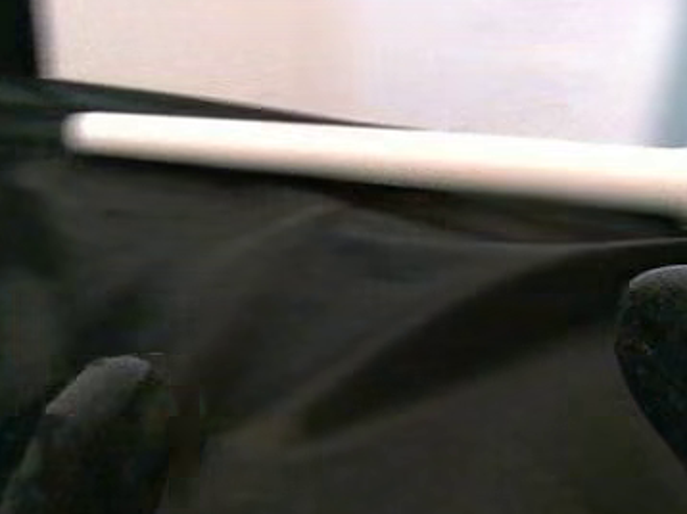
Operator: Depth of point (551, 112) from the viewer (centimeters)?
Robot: 53.9 centimeters
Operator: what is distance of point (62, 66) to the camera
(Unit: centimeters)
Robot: 59.4 centimeters
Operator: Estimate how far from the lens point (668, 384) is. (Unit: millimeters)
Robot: 90 millimeters
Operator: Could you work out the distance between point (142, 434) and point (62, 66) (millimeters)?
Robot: 568 millimeters
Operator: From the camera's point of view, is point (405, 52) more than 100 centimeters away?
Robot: No
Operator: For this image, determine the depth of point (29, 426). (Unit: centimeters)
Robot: 7.5 centimeters
